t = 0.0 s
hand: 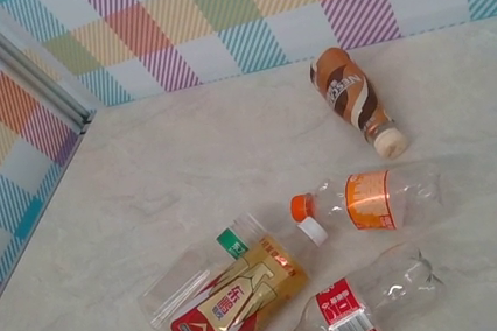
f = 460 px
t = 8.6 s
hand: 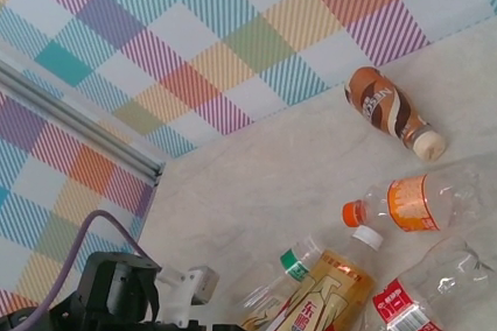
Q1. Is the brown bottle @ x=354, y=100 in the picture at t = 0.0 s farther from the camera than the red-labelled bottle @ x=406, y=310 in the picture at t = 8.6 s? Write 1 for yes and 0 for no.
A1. 1

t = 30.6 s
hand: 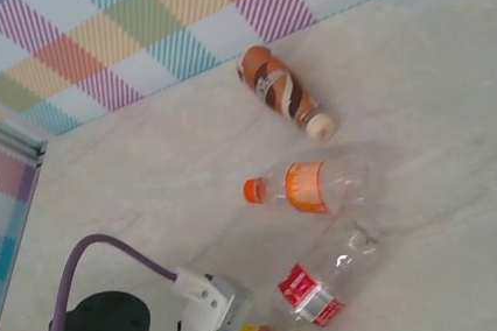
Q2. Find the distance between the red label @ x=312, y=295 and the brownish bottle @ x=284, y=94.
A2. Around 0.256 m.

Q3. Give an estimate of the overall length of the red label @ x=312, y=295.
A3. Around 0.057 m.

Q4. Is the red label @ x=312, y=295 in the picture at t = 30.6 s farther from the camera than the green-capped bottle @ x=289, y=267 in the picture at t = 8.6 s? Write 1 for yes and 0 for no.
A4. 0

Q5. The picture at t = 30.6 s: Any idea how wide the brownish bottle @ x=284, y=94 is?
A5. Around 0.047 m.

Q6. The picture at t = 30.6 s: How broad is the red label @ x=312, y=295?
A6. Around 0.034 m.

